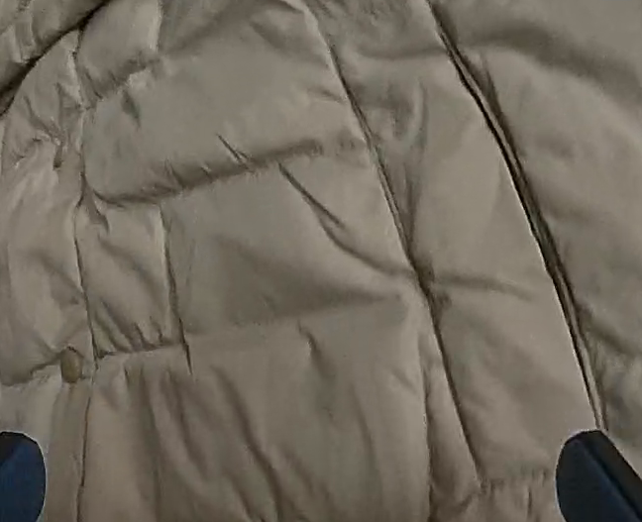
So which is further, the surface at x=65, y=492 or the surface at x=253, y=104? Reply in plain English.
The surface at x=65, y=492 is further away.

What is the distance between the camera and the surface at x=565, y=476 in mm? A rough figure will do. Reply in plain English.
The depth is 107 mm.

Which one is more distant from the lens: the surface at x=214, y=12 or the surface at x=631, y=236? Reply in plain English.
That would be the surface at x=214, y=12.

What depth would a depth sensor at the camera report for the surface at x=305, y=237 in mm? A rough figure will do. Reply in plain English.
Close to 190 mm.

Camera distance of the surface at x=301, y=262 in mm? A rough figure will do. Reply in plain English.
Somewhere near 191 mm.

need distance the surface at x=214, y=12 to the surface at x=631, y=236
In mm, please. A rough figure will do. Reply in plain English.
Roughly 167 mm in a straight line.

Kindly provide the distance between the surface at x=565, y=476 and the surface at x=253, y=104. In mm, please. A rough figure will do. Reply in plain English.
Close to 155 mm.

